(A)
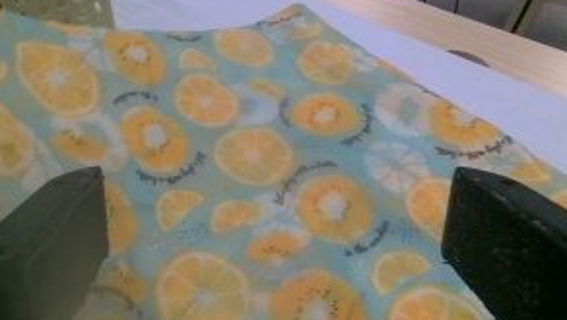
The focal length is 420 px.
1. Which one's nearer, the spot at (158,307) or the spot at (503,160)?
Of the spot at (158,307) and the spot at (503,160), the shallower in depth is the spot at (158,307).
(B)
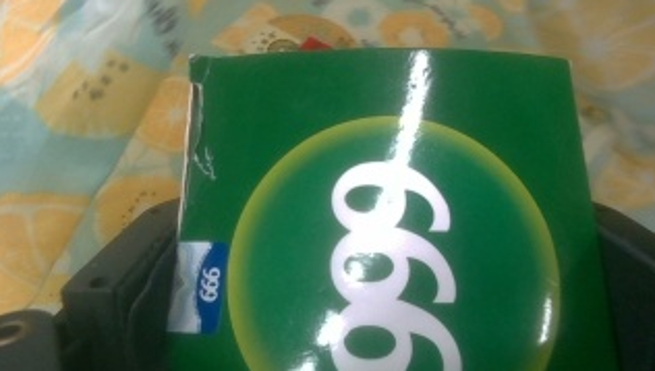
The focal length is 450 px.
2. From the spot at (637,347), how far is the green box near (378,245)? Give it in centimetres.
As the crow flies, the spot at (637,347) to the green box near (378,245) is 4.1 cm.
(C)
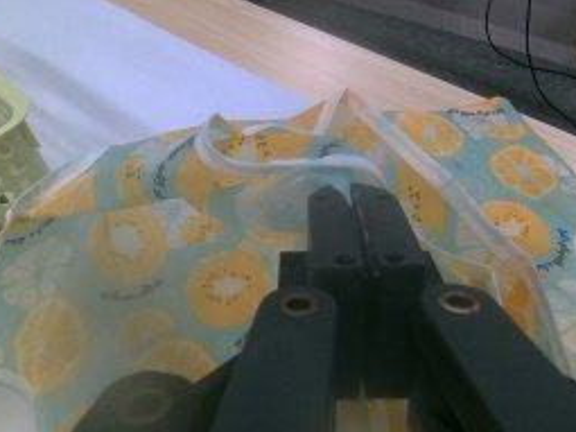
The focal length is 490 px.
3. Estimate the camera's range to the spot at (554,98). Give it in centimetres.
The picture puts the spot at (554,98) at a depth of 126.3 cm.
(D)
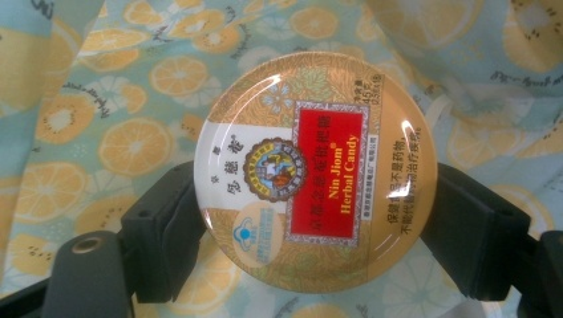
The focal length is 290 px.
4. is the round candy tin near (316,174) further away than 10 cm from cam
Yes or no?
No.
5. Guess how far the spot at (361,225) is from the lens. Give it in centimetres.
Seen from the camera, the spot at (361,225) lies at a depth of 7.8 cm.
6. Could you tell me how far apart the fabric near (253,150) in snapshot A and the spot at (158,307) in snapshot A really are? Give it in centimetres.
In the real scene, the fabric near (253,150) in snapshot A and the spot at (158,307) in snapshot A are separated by 11.9 cm, point to point.
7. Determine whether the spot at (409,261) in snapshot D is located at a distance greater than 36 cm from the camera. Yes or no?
No.
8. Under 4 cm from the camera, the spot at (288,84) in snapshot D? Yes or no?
No.
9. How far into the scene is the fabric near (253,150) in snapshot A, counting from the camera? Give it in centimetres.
The fabric near (253,150) in snapshot A lies at roughly 28.1 cm from the camera.
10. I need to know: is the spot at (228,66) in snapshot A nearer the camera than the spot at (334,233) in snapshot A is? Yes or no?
No.
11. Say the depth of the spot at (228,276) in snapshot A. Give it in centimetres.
The depth at the spot at (228,276) in snapshot A is 21.9 cm.
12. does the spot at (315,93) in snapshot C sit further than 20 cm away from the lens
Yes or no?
Yes.
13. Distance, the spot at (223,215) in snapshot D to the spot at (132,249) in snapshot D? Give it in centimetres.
The direct distance between the spot at (223,215) in snapshot D and the spot at (132,249) in snapshot D works out to 2.2 cm.
